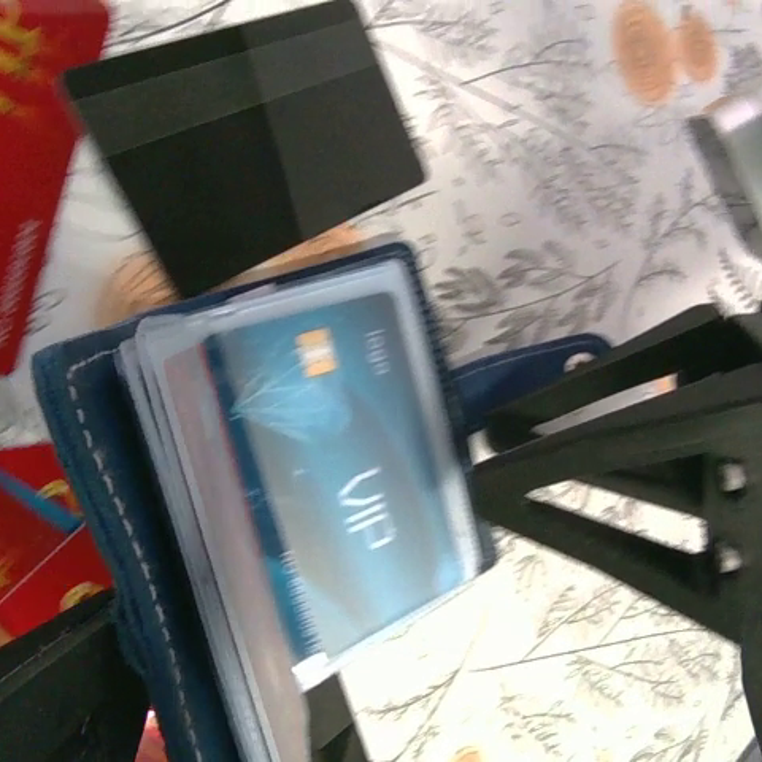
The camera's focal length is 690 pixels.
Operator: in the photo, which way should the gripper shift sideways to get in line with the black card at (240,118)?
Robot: left
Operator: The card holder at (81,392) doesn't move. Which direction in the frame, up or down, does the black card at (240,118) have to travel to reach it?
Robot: down
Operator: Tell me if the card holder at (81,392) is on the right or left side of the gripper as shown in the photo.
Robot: left
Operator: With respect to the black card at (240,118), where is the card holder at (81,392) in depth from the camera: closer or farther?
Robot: closer
